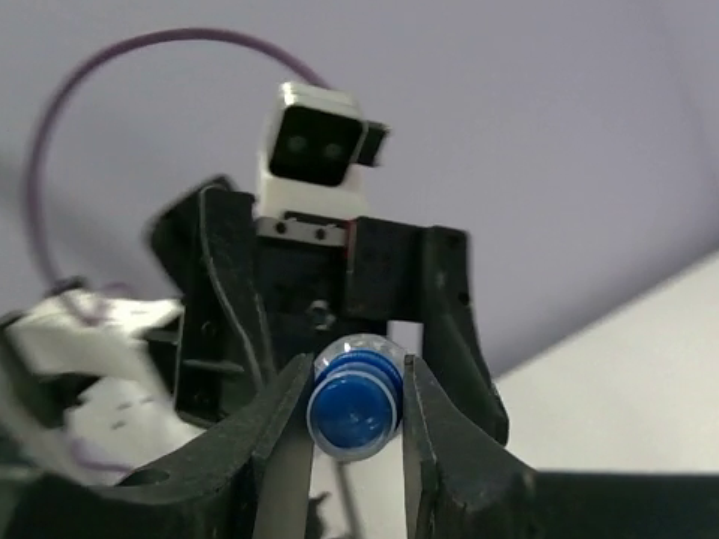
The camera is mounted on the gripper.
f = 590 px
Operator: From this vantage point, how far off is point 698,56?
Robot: Approx. 81 cm.
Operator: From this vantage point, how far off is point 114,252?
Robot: Approx. 74 cm.
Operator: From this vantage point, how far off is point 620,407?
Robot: Approx. 64 cm.
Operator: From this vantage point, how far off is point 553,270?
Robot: Approx. 88 cm.
